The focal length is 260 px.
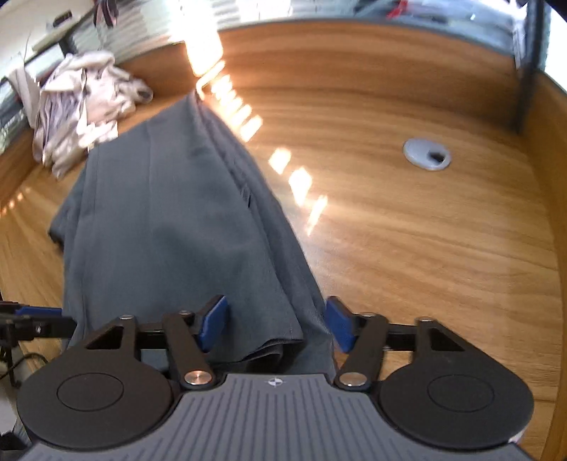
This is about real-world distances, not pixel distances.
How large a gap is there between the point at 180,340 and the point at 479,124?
42.4 centimetres

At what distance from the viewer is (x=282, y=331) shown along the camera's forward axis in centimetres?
13.4

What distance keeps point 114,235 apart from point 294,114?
0.937 feet

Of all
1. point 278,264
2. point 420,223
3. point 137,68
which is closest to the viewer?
point 278,264

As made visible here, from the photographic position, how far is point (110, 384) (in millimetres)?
46

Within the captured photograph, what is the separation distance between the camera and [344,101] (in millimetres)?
351

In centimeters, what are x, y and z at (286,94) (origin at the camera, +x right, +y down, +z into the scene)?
(2.0, -23.6, 39.9)

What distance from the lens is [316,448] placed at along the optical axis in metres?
0.035

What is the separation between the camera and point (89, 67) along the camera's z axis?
18.56 inches

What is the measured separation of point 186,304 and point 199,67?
52.0 centimetres

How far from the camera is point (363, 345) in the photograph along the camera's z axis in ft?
0.229

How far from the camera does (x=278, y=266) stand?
0.165m

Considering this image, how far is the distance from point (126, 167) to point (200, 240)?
20.5 cm

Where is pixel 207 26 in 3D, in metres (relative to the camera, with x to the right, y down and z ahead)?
(-0.131, -0.404, 0.378)

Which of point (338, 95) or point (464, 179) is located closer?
point (464, 179)

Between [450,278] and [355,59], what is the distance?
1.106 ft

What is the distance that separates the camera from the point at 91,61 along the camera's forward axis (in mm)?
467

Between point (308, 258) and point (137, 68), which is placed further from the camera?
point (137, 68)

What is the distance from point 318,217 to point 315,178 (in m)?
0.052

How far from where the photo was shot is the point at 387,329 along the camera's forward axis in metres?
0.080

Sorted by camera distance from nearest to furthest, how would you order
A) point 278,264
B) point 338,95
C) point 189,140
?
point 278,264, point 189,140, point 338,95

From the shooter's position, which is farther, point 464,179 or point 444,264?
point 464,179

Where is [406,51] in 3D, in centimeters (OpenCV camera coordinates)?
(18.6, -25.8, 26.8)
